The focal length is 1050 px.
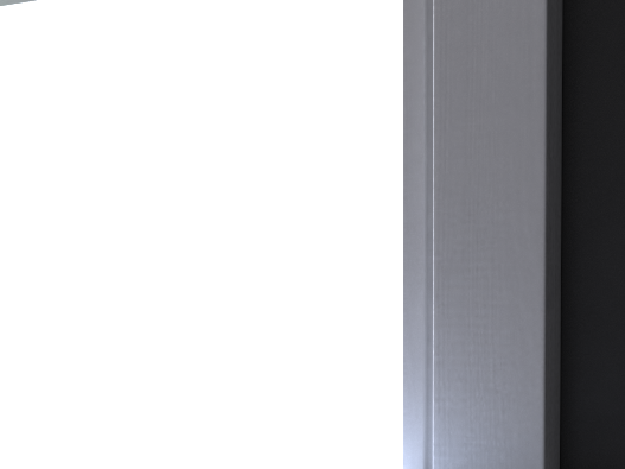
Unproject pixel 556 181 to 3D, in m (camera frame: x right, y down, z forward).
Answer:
(0.39, -0.08, 1.73)

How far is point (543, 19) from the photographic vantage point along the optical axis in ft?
5.47

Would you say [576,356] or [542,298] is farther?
[576,356]

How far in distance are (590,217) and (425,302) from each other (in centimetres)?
30

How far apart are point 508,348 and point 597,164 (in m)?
0.34

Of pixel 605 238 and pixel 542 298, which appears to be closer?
pixel 542 298

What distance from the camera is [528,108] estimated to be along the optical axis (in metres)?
1.67

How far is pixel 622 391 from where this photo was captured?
172cm

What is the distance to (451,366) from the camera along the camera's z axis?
1.69 m

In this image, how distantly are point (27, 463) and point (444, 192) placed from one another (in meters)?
0.97

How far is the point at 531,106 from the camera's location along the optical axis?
1.67 metres

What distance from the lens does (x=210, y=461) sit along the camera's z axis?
2042mm

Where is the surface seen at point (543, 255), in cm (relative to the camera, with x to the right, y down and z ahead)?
(36, 3, 165)

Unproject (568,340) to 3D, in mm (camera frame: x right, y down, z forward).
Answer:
(424, 176, 1760)

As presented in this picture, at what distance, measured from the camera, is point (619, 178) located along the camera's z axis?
175cm

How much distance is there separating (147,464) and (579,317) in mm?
853

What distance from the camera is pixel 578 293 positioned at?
69.2 inches

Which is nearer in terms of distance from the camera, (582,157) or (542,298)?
(542,298)

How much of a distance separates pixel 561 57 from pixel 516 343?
48cm

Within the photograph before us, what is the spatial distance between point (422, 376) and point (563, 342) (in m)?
0.24

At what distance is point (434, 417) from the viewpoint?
170cm
